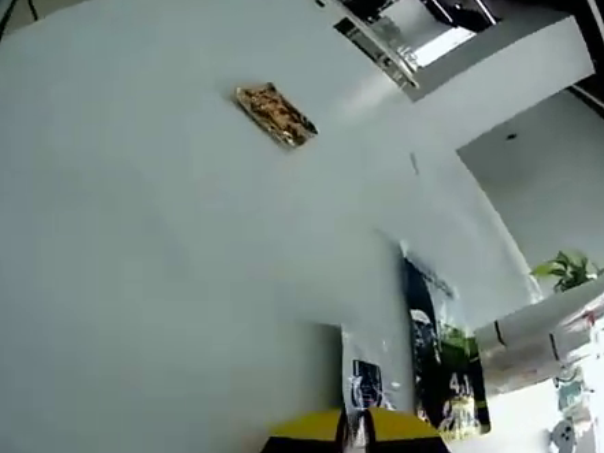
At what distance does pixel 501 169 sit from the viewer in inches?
98.44

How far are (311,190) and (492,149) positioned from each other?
3.374 m

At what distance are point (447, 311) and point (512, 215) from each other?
2740 mm

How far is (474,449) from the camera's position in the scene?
14.5 cm

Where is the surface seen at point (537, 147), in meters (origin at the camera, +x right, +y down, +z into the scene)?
(2.394, -0.983, 2.237)

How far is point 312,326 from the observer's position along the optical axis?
0.412 ft

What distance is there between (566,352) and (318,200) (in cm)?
23.6

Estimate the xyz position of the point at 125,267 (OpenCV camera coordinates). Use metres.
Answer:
(-0.063, 0.011, 0.087)

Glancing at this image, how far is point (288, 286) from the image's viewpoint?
5.08 inches

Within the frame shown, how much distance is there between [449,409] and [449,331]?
0.221 ft

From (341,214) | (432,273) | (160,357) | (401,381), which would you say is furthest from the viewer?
(432,273)

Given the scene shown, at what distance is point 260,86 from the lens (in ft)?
0.673

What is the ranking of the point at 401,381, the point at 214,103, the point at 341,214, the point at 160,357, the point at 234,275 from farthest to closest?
the point at 341,214
the point at 214,103
the point at 401,381
the point at 234,275
the point at 160,357

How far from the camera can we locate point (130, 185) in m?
0.103

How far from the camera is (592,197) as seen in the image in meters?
1.597

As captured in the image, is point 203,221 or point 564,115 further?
point 564,115

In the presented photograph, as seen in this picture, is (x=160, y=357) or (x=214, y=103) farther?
(x=214, y=103)

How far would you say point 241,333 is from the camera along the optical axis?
0.103m

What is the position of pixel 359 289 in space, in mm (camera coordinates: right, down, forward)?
(33, 36, 160)

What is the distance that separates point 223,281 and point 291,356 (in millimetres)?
41

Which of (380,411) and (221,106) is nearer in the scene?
(380,411)

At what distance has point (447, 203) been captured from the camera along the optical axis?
0.415 meters

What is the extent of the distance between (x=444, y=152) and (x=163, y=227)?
2.472ft
